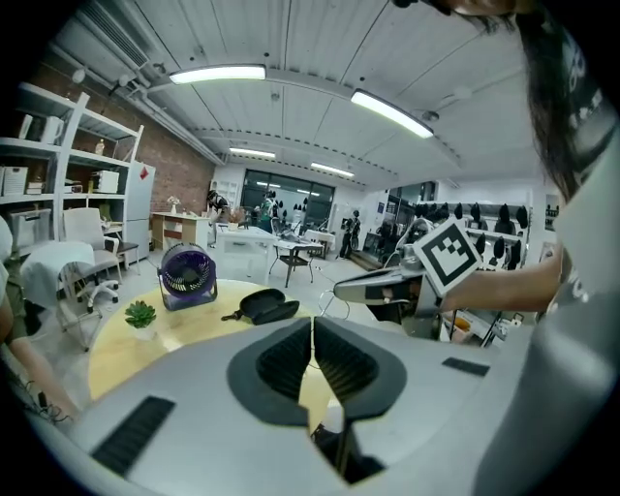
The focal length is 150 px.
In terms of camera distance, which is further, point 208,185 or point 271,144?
point 208,185

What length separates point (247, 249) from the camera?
1597 mm

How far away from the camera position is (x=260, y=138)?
113.85 inches

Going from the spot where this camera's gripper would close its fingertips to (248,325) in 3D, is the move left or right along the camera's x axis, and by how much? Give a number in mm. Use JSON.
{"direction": "left", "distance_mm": 175}

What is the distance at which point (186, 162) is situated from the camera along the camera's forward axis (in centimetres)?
278.5

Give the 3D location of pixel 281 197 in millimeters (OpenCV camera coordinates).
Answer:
(-930, -1596, 4513)

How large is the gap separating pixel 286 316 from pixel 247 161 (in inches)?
209.25

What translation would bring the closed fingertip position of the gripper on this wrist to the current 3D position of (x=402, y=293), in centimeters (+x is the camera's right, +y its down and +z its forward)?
(10.7, 0.5, 5.1)

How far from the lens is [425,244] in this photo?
136 millimetres

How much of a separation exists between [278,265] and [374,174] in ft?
12.149

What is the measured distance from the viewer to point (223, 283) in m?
0.517

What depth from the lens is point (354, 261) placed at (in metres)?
4.539

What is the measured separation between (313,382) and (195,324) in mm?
315

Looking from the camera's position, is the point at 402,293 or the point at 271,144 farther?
the point at 271,144

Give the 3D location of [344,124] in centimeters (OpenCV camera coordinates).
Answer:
(61.3, -220.9, 214.9)

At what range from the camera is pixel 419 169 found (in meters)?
2.828

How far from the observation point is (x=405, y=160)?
271.9 cm

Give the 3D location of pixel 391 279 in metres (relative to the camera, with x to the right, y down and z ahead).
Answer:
(0.103, 0.042, 0.169)

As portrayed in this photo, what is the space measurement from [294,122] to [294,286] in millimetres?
3048

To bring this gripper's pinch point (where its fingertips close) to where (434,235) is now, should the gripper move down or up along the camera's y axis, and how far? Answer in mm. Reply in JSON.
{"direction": "up", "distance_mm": 65}

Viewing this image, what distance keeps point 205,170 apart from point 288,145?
9.583 ft

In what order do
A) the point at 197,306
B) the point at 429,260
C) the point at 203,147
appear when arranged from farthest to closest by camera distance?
the point at 203,147 > the point at 197,306 > the point at 429,260

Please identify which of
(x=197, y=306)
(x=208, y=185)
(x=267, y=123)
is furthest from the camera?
(x=208, y=185)

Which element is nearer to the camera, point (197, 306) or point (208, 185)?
point (197, 306)

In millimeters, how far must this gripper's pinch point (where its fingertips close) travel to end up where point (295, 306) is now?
350

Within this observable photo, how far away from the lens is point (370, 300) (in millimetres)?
181

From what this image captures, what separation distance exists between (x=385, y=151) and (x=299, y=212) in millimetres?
2930
